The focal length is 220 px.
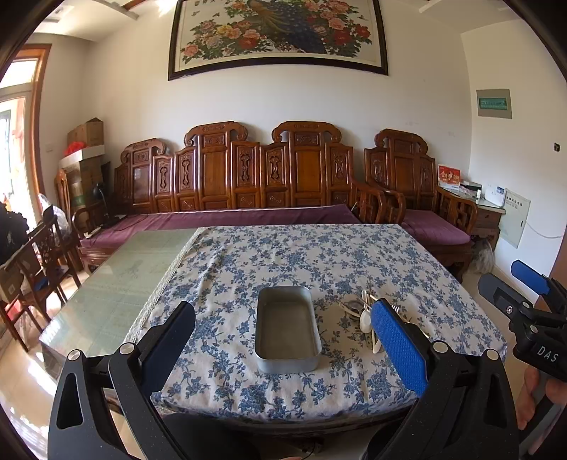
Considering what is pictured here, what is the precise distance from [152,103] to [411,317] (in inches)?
86.46

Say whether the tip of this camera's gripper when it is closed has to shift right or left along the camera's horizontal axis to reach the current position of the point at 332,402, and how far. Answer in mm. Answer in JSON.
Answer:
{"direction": "right", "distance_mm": 86}

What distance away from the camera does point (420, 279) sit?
1.972 feet

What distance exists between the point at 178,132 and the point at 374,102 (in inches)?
63.69

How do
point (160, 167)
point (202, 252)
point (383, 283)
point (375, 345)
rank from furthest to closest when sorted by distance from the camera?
point (160, 167)
point (202, 252)
point (383, 283)
point (375, 345)

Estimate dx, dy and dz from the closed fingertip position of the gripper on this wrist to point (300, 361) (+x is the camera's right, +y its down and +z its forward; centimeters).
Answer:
(3.1, 17.6, 20.9)

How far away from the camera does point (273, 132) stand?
1479 mm

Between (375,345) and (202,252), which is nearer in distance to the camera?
(375,345)

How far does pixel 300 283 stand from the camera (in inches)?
24.31

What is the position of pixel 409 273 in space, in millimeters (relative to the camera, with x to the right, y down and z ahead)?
(420, 109, 632)

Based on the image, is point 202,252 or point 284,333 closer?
point 284,333

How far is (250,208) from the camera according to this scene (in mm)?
1606

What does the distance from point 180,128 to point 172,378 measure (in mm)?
1771

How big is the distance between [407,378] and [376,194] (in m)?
1.16

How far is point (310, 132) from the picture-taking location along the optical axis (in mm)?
1474

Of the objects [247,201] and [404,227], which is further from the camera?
[247,201]

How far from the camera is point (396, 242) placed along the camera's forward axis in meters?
0.83

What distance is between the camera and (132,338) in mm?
398

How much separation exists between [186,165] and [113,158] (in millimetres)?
896

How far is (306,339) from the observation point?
1.425 ft

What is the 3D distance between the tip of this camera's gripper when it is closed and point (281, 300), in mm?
423

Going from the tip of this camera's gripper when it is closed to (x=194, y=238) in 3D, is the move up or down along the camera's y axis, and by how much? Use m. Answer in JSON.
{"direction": "up", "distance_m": 0.044}

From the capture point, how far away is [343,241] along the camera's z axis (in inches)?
33.47

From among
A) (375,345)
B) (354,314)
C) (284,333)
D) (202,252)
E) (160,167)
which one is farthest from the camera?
(160,167)

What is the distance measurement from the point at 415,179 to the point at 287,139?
1106 mm

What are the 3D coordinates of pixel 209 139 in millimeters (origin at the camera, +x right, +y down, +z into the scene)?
(-566, -786, 1487)

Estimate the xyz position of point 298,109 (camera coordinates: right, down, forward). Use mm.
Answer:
(113, -998, 1438)
